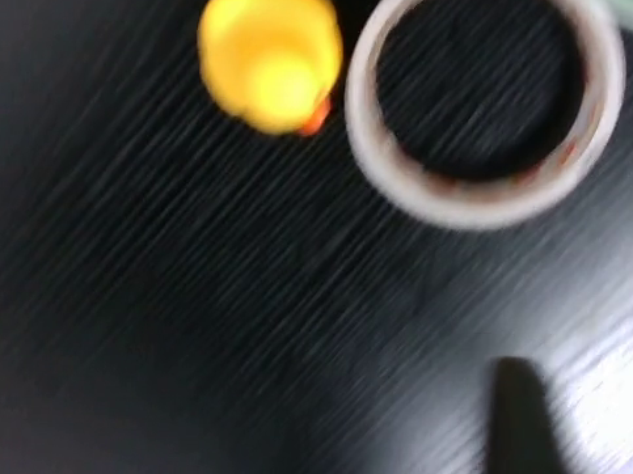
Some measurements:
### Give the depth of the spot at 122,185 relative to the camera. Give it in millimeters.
318 millimeters

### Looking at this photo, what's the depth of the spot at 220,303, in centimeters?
32.8 centimeters

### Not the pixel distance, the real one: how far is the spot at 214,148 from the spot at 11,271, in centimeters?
9.8 centimeters

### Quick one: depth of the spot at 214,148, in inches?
12.3 inches

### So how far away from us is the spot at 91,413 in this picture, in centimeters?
34.4 centimeters

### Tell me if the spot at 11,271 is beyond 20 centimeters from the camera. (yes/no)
yes

